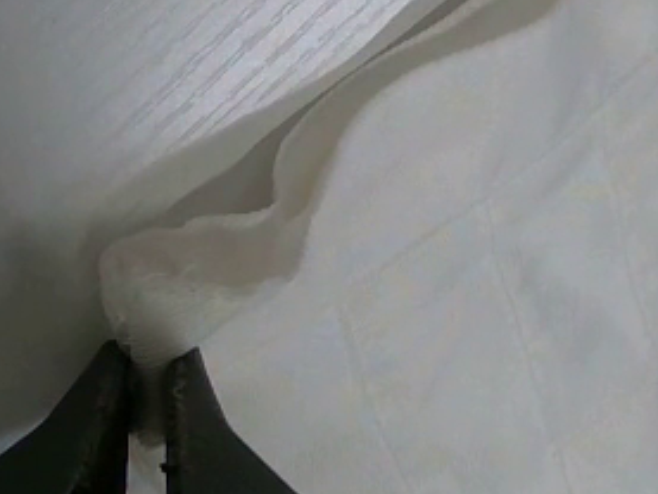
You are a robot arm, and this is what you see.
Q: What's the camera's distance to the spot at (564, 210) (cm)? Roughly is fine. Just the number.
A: 21
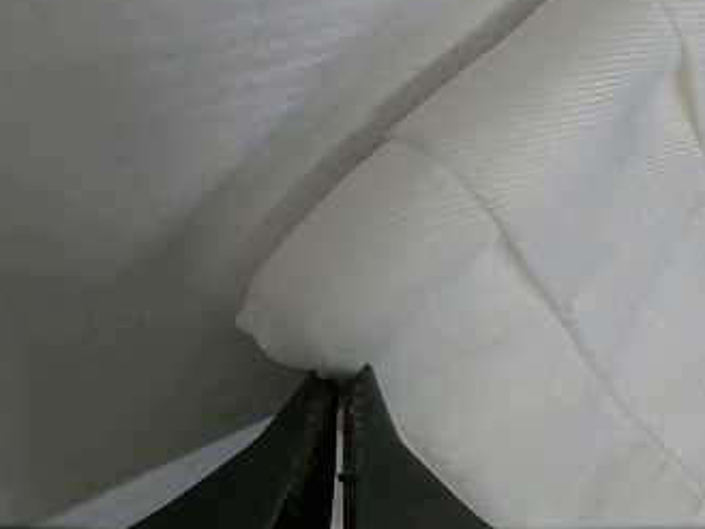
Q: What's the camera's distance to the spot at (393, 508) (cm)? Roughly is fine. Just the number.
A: 8
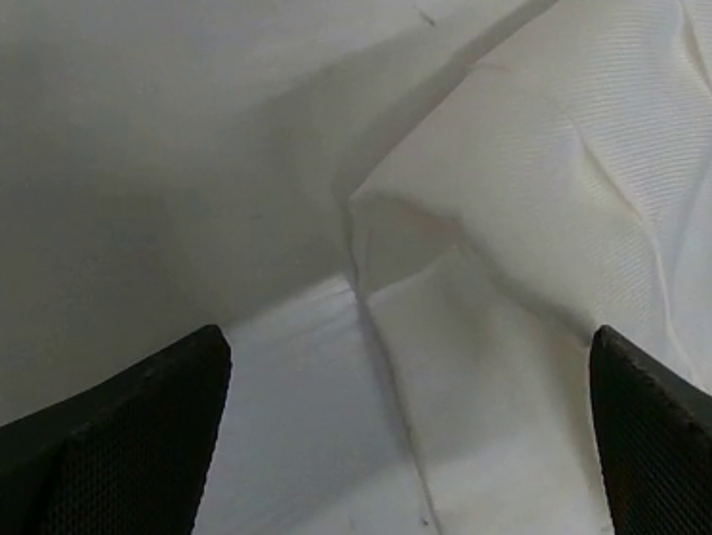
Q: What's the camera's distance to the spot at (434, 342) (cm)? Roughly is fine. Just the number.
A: 18
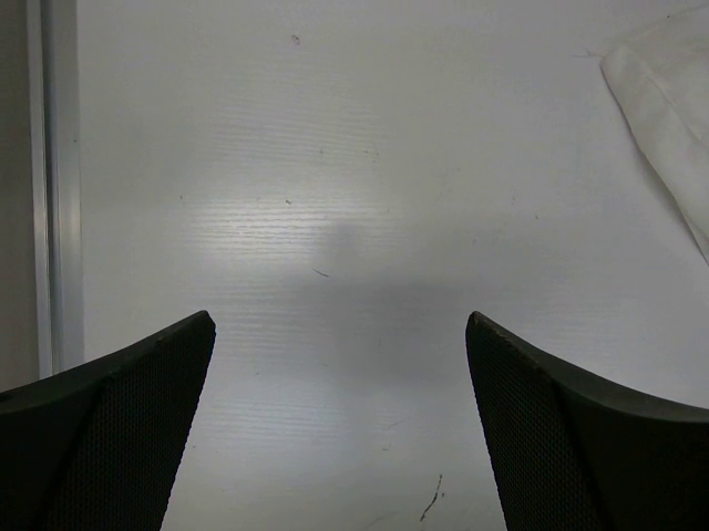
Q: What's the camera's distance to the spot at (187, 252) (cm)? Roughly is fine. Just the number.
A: 31
